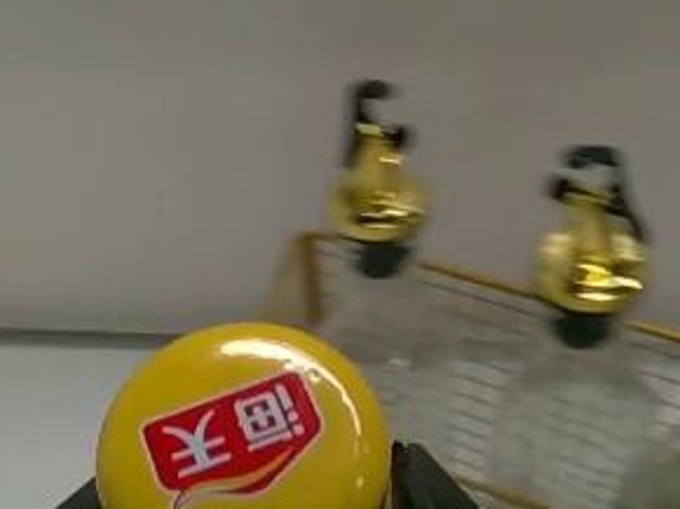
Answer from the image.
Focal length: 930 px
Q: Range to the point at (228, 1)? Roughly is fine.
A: 539 mm
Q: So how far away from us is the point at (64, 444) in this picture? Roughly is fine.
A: 626 mm
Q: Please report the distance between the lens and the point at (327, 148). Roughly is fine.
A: 596 mm
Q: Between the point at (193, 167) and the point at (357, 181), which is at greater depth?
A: the point at (193, 167)
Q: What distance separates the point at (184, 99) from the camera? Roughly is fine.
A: 584 mm
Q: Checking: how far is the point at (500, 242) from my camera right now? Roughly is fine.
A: 628 mm
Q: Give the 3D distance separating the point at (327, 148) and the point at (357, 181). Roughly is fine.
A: 289 mm
